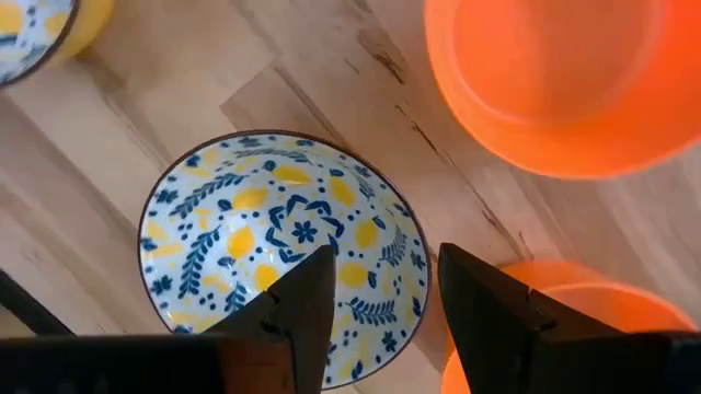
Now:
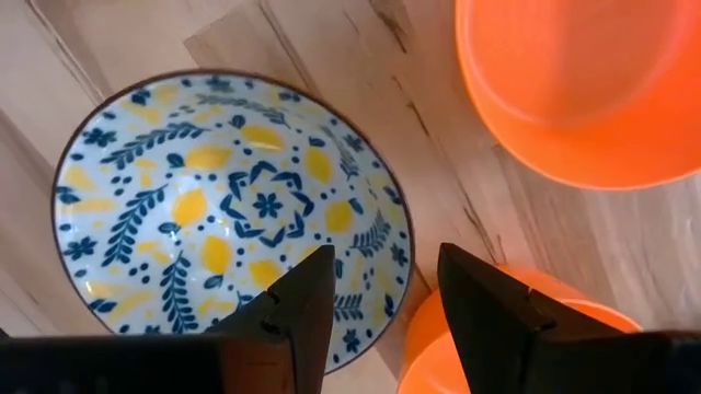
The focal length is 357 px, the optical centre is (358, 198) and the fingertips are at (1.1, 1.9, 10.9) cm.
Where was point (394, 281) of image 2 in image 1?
[418, 284]
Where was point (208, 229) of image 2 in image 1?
[257, 258]
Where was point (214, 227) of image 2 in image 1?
[262, 256]
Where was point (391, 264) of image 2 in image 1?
[413, 269]
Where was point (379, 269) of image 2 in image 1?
[405, 275]
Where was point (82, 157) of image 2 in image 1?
[156, 213]
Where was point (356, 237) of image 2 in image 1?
[384, 250]
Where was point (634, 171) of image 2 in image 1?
[630, 157]
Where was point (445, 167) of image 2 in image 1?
[458, 177]
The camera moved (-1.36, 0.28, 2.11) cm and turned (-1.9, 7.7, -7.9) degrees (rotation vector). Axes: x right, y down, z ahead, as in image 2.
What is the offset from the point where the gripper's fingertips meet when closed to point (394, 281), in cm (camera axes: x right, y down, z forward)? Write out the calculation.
In image 1: (418, 284)
Lens distortion: small
Without the rotation = (418, 284) rotated by (1.9, -7.7, 7.9) degrees = (358, 275)
Shift in x = 358 - 394 = -36 px
Pixels from centre = 358 - 358 = 0 px
Depth = (focal length × move right - pixels from centre × move ahead) / shift = (357 × (-1.36) - 0 × 2.11) / (-36) = (-485.52 - 0) / (-36) = -485.52 / (-36) = 13.5 cm
Right of the camera = (x - centre x) × depth / focal length = (394 - 358) × 13.5 / 357 = 1.4 cm
Down from the camera = (y - centre y) × depth / focal length = (281 - 198) × 13.5 / 357 = 3.1 cm
From the fingertips = (right, down, depth) - fingertips = (1.4, 3.1, 13.5) - (1.1, 1.9, 10.9) = (0.3, 1.2, 2.6) cm
Between the fingers? no
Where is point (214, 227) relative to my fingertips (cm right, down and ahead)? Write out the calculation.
In image 1: (262, 256)
Lens distortion: small, but the point shifts too little to triangulate reliably
Depth by eye ≈ 16.4 cm
Right of the camera = (x - centre x) × depth / focal length = (214 - 358) × 16.4 / 357 = -6.6 cm
Down from the camera = (y - centre y) × depth / focal length = (227 - 198) × 16.4 / 357 = 1.3 cm
From the fingertips = (right, down, depth) - fingertips = (-6.6, 1.3, 16.4) - (1.1, 1.9, 10.9) = (-7.7, -0.6, 5.5) cm
Between the fingers? no
